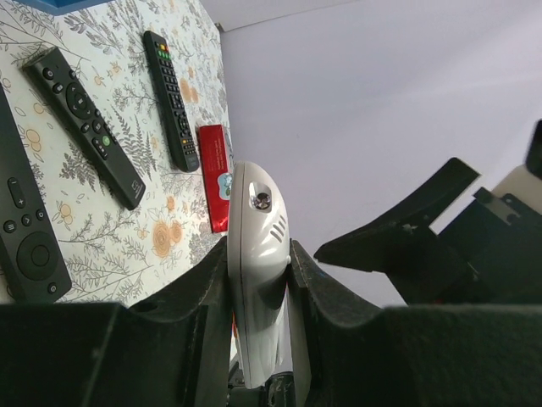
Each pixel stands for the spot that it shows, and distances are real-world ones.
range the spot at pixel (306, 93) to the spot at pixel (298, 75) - 5 cm
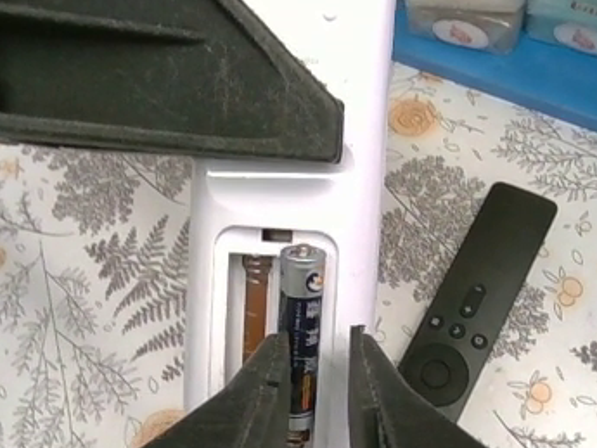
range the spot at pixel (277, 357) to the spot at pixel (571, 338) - 26 cm
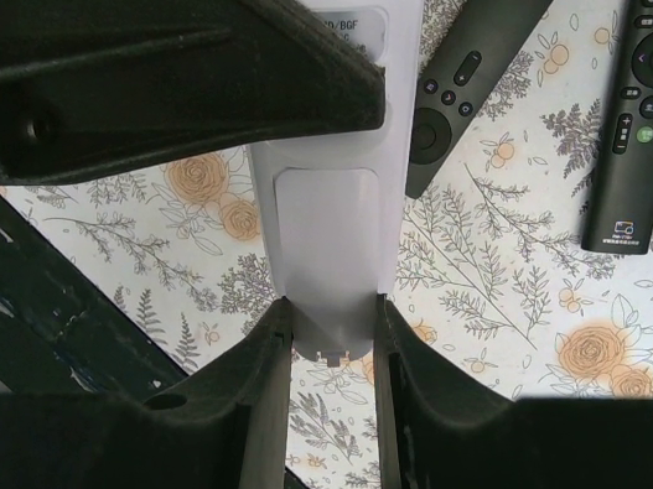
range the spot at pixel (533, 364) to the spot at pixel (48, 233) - 35 cm
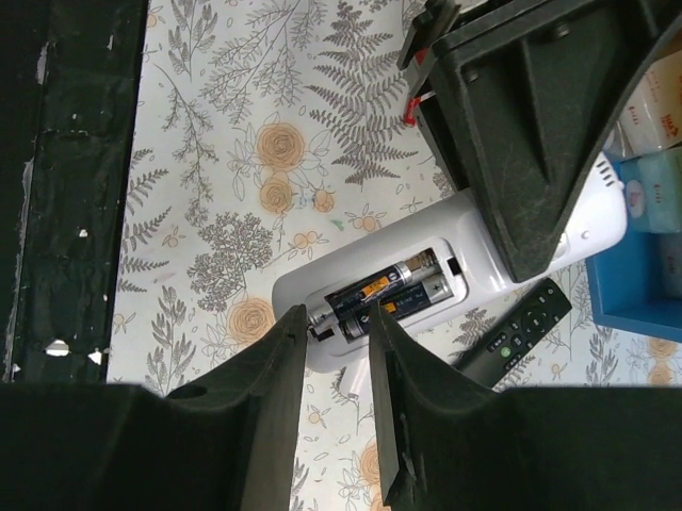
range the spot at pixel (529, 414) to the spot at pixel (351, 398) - 35 cm
